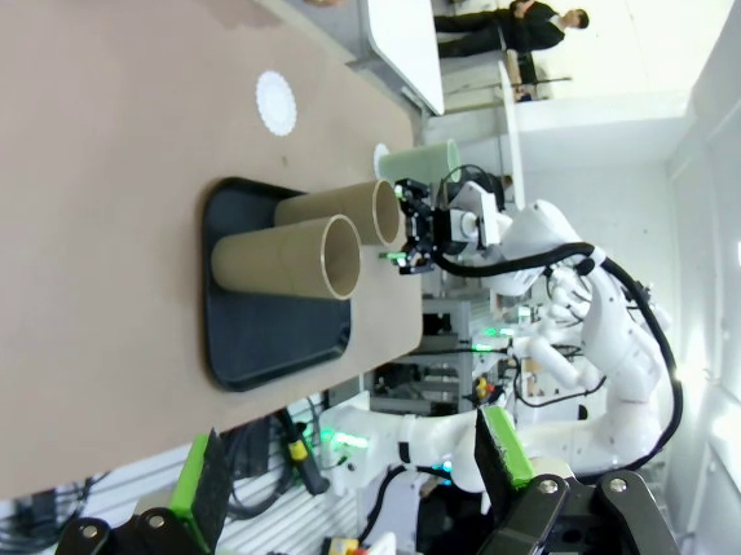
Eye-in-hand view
The tan cup at (311, 258) — real length? Report lengths in inches. Tell me briefly.
Answer:
Somewhere around 6.7 in.
How much jaw opening does the tan cup at (311, 258) require? Report lengths in inches. Tell me briefly.
Answer:
Probably around 2.7 in.
Is the pale mint green tumbler or is the tan cup at (311, 258) the farther one from the camera? Tell me briefly.
Answer:
It would be the pale mint green tumbler.
